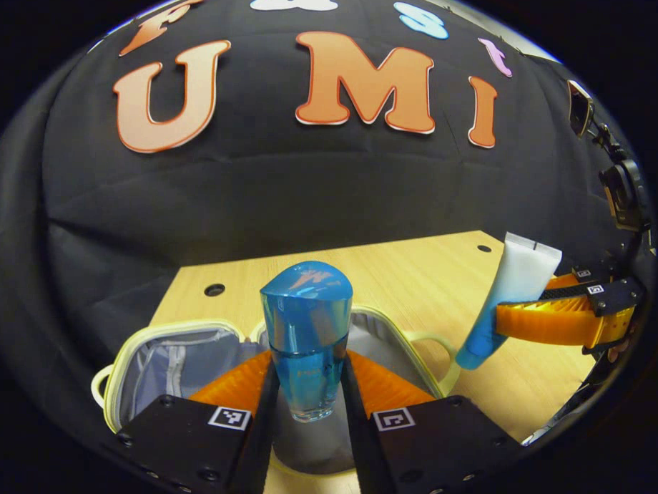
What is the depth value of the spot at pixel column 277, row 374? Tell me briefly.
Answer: Somewhere near 11.1 centimeters.
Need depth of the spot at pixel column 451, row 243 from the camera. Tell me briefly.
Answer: Somewhere near 69.1 centimeters.
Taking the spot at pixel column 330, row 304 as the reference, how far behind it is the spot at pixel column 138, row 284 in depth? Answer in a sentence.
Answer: I'd say 40.6 centimeters.
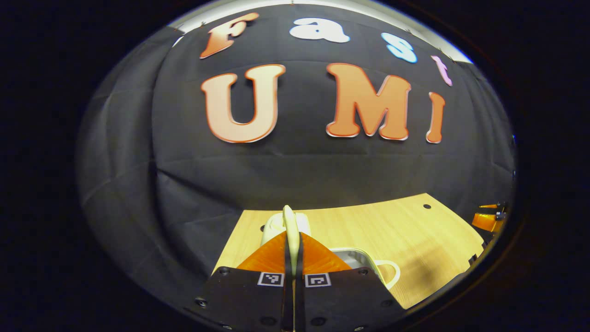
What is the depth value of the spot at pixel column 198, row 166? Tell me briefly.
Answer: Somewhere near 52.4 centimeters.
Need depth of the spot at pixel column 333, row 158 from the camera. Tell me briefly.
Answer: Somewhere near 53.7 centimeters.
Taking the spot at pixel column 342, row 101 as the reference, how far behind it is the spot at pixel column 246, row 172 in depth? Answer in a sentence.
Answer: I'd say 12.6 centimeters.
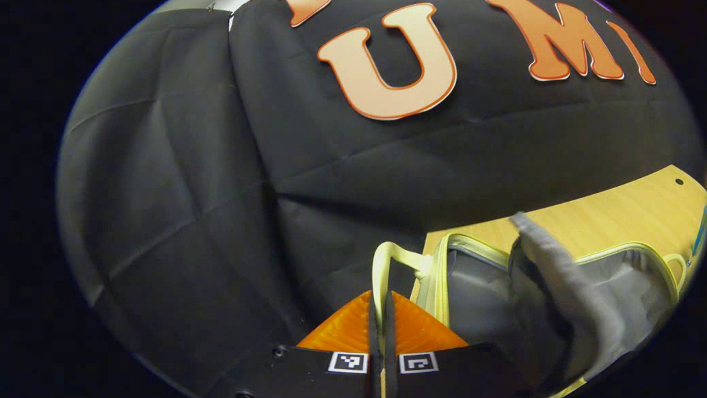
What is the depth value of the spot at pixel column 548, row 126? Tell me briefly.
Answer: Somewhere near 33.1 centimeters.
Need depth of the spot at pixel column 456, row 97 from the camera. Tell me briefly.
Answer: Somewhere near 39.0 centimeters.
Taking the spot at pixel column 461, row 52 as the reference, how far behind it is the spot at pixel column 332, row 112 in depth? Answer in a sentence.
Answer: I'd say 17.9 centimeters.
